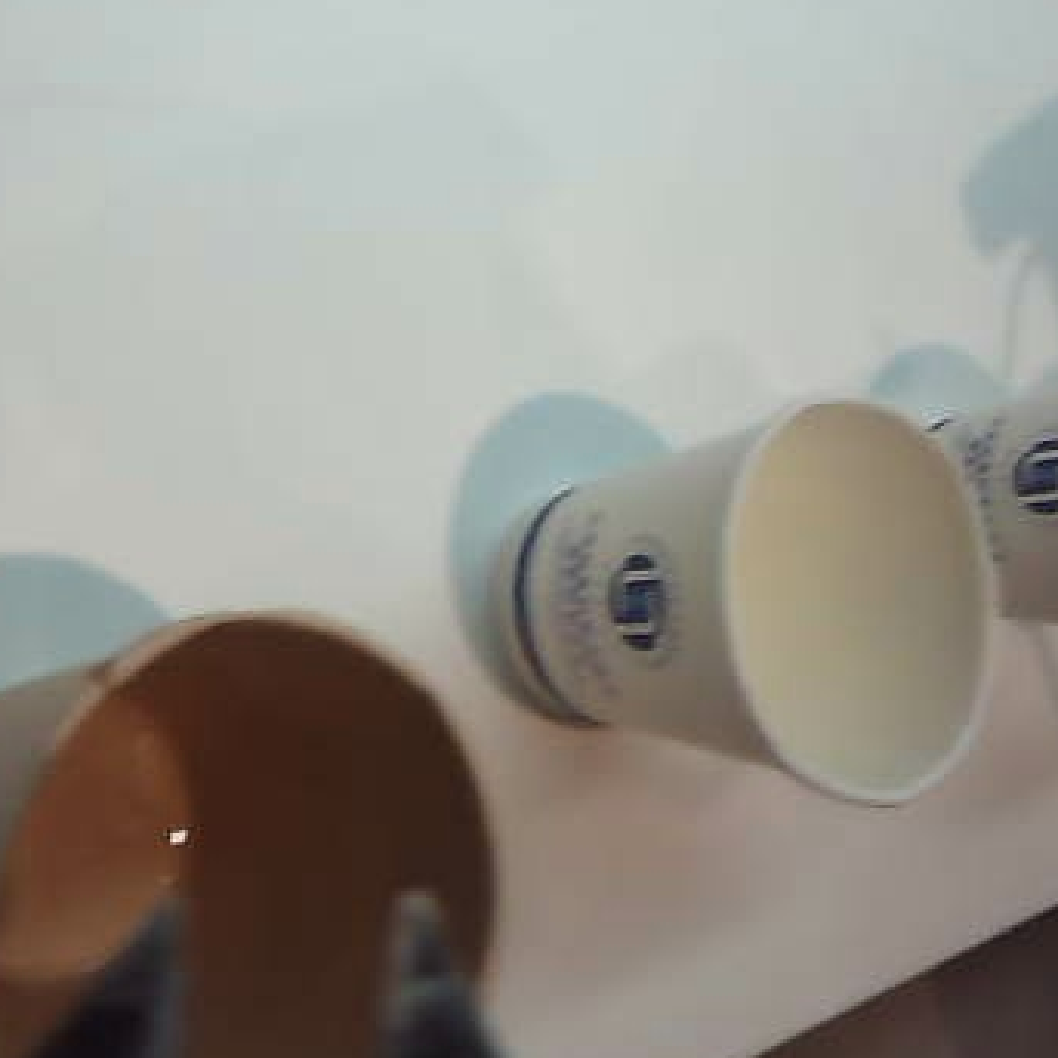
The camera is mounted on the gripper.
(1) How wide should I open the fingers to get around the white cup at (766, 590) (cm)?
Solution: Around 6.6 centimeters, I'd say.
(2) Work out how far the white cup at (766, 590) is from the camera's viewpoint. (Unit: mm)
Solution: 281 millimeters or so.
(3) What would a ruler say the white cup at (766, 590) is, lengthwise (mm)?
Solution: Around 94 millimeters, longest side.
